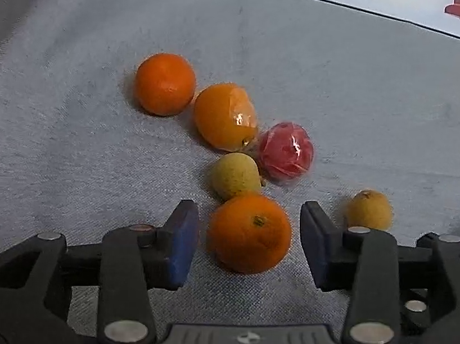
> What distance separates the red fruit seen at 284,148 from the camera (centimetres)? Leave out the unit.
22.8
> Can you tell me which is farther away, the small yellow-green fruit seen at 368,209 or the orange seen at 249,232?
small yellow-green fruit
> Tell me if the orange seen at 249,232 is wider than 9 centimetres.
no
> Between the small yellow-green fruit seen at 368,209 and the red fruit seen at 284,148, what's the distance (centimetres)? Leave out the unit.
5.7
